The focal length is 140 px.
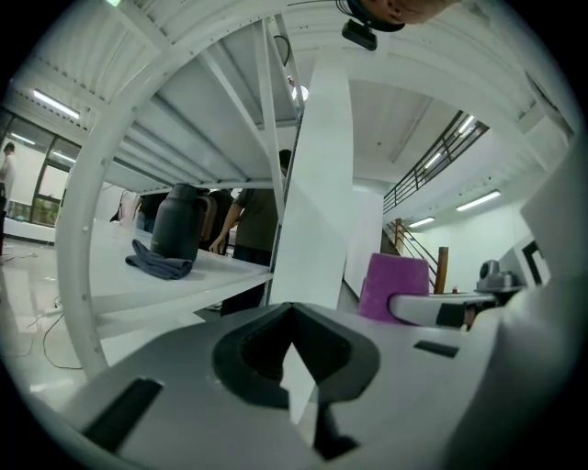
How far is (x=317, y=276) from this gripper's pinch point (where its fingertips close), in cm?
31.4

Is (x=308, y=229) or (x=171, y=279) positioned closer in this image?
(x=171, y=279)

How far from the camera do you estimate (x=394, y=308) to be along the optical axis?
117mm

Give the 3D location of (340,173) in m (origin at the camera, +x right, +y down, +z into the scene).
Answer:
(0.159, -0.206, 0.436)

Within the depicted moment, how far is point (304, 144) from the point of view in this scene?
0.47 meters

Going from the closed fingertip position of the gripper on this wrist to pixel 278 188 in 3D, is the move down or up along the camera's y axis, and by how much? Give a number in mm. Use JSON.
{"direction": "up", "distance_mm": 217}

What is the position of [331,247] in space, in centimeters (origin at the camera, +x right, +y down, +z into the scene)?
(11.5, 4.0, 41.2)

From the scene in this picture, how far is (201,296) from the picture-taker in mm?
195

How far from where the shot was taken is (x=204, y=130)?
0.33 metres

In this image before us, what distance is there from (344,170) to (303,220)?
0.23 m

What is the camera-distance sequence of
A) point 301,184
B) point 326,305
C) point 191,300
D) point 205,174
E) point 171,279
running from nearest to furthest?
point 191,300
point 171,279
point 326,305
point 301,184
point 205,174

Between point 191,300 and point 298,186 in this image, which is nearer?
point 191,300

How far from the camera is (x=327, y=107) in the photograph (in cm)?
48.3

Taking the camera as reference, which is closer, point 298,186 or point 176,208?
point 176,208

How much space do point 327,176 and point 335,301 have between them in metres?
0.41

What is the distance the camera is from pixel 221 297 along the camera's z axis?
9.36 inches

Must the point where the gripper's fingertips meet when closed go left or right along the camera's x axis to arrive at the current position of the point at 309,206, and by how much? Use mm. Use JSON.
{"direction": "right", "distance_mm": 42}

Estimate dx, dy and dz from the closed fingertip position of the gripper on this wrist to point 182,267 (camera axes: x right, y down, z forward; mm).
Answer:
(-223, 11, 112)

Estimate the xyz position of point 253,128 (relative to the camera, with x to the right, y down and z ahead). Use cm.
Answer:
(-11.2, -29.7, 32.2)

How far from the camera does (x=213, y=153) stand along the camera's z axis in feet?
1.45

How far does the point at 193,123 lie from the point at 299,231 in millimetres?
476

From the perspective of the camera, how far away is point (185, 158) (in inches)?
18.78

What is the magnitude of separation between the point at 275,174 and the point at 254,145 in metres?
0.12

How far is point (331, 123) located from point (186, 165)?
2.283 ft

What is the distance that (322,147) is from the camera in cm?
45.9

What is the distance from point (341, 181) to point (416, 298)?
1.341 feet

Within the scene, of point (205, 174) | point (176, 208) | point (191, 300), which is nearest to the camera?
point (191, 300)
